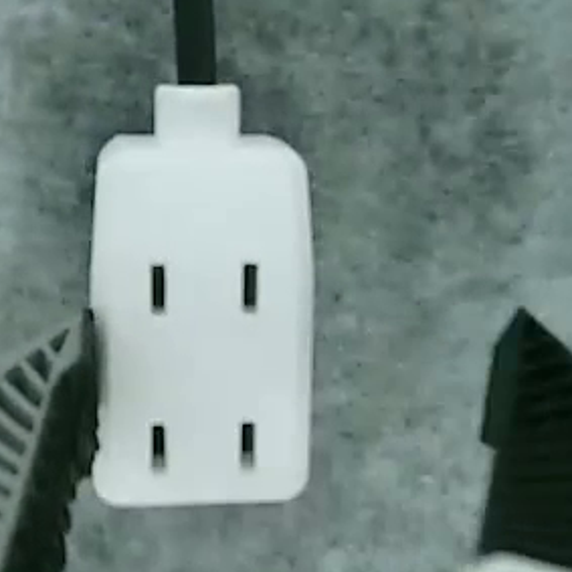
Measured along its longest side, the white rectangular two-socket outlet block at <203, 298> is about 2.2 inches.
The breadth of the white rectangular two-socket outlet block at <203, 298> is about 1.2 inches.
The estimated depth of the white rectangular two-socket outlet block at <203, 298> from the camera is 4.7 inches.
